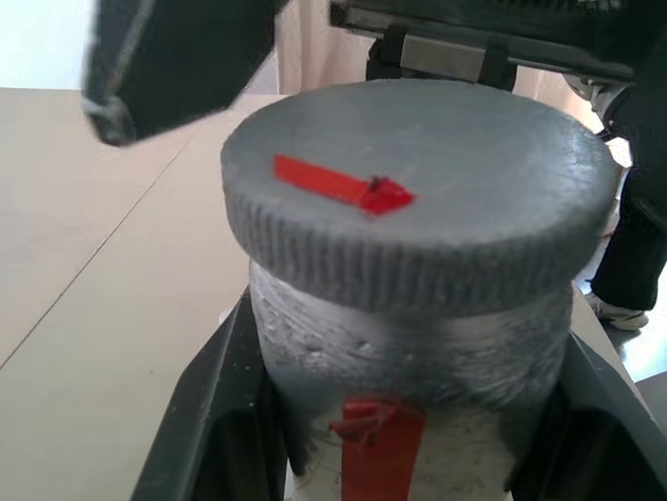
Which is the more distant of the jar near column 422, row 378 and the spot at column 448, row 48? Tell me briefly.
The spot at column 448, row 48 is more distant.
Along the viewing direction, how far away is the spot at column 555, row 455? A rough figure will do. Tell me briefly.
It's roughly 6 centimeters from the lens.
